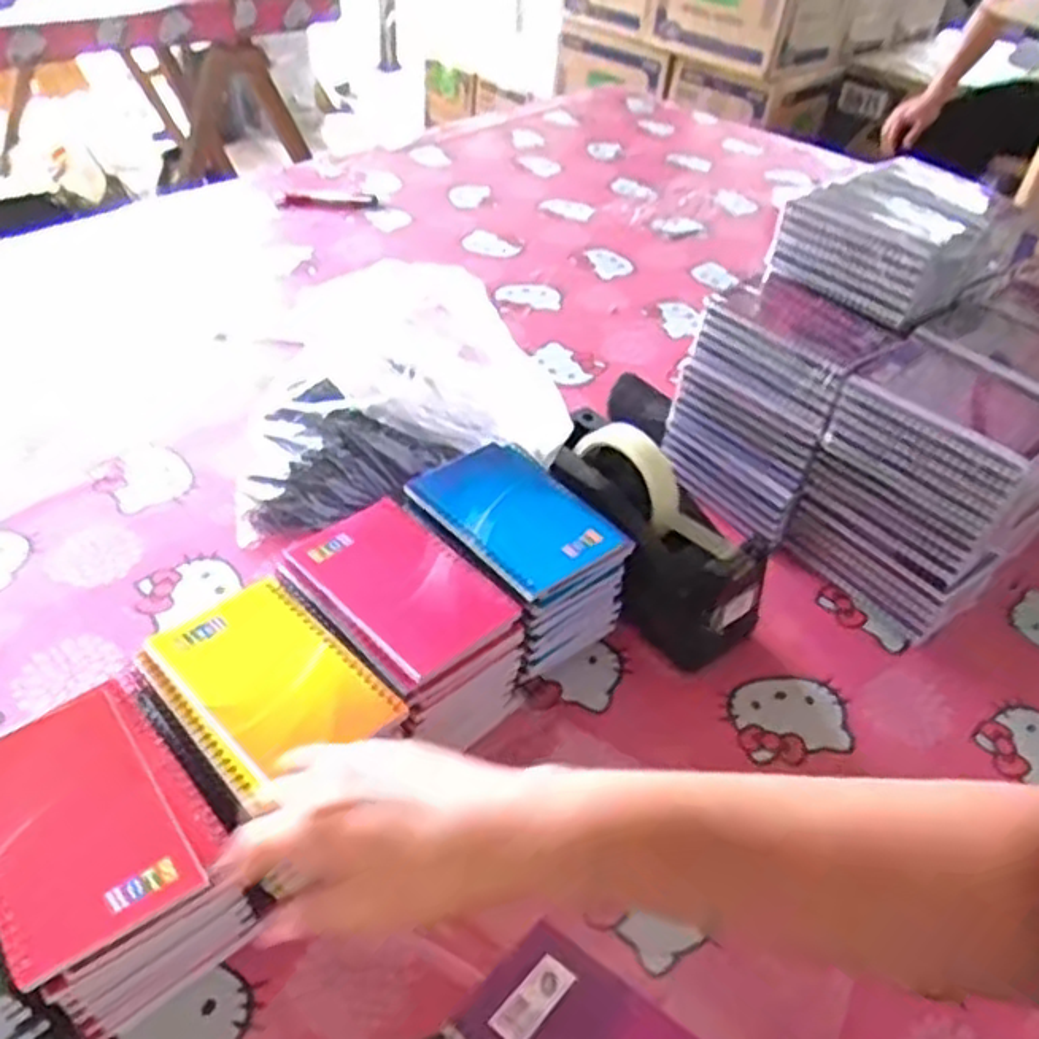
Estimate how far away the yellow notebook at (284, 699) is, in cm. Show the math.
Edges: (144, 641), (267, 803)
True size: about 11.1 cm
Apparent size = sqrt((267 - 144)^2 + (803 - 641)^2) = 203 px
Focal length: about 910 px
Distance from the camera = focal length * true size / apparent size = 910 * 11.1 / 203 = 49.8 cm
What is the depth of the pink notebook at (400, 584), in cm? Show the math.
Edges: (338, 522), (472, 657)
True size: about 11.7 cm
Apparent size = sqrt((472 - 338)^2 + (657 - 522)^2) = 190 px
Distance from the camera = focal length * true size / apparent size = 910 * 11.7 / 190 = 56.0 cm
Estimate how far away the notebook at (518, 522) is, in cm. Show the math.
Edges: (405, 487), (631, 549)
True size: about 15.8 cm
Apparent size = sqrt((631 - 405)^2 + (549 - 487)^2) = 234 px
Distance from the camera = focal length * true size / apparent size = 910 * 15.8 / 234 = 61.4 cm
